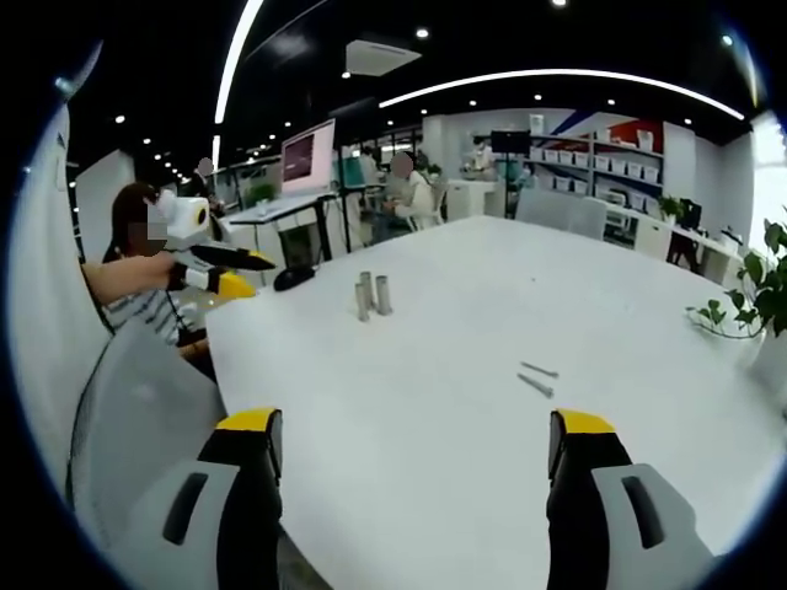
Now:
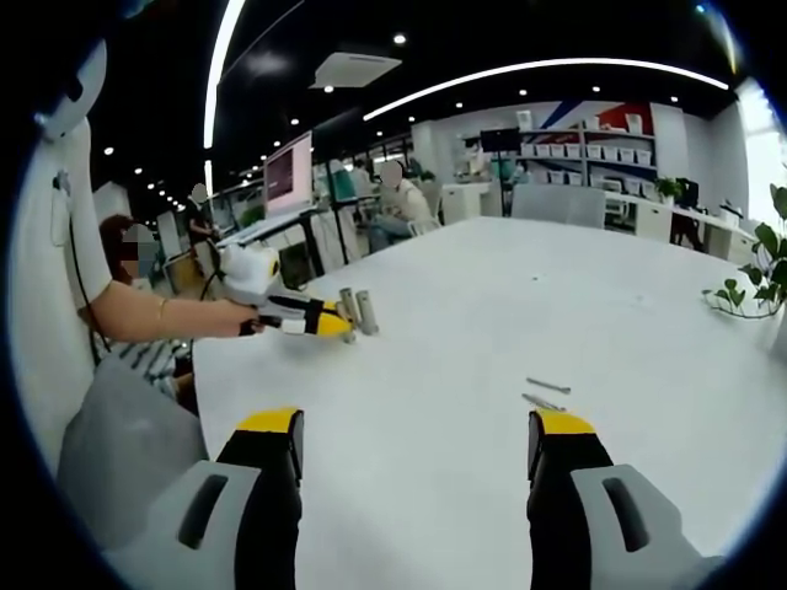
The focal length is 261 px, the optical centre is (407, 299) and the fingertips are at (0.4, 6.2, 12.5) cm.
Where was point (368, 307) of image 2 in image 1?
[385, 291]
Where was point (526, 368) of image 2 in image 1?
[521, 355]
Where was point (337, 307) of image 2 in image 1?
[356, 289]
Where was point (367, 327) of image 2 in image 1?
[382, 309]
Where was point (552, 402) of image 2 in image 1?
[542, 383]
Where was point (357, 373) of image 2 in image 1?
[368, 351]
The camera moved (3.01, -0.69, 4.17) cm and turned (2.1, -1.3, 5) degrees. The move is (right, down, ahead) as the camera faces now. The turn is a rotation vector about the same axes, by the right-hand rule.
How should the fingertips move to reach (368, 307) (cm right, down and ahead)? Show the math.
Same point in image 1: (385, 291)
Lens distortion: small
With the camera's turn undone = (385, 291) rotated by (-2.1, 1.3, -5) degrees = (391, 302)
Disparity in x = 391 - 368 = 23 px
Pixels from centre = 391 - 407 = -16 px
Depth = (focal length * move right - pixels from centre * move ahead) / disparity = (261 * 3.01 - (-16) * 4.17) / 23 = (785.61 - (-66.72)) / 23 = 852.33 / 23 = 37.1 cm
Right of the camera = (x - centre x) * depth / focal length = (368 - 407) * 37.1 / 261 = -5.5 cm
Down from the camera = (y - centre y) * depth / focal length = (307 - 299) * 37.1 / 261 = 1.1 cm
Offset = (right, down, depth) - fingertips = (-5.5, 1.1, 37.1) - (0.4, 6.2, 12.5) = (-5.9, -5.1, 24.6) cm
Would closing now pinch that exact spot? no
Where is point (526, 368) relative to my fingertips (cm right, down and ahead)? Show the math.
Same point in image 1: (521, 355)
Lens distortion: too large to triangulate
Depth by eye ≈ 27.0 cm
Right of the camera ≈ 13.7 cm
Down from the camera ≈ 7.9 cm
Offset = (right, down, depth) - fingertips = (13.7, 7.9, 27.0) - (0.4, 6.2, 12.5) = (13.3, 1.7, 14.5) cm
Would closing now pinch that exact spot? no
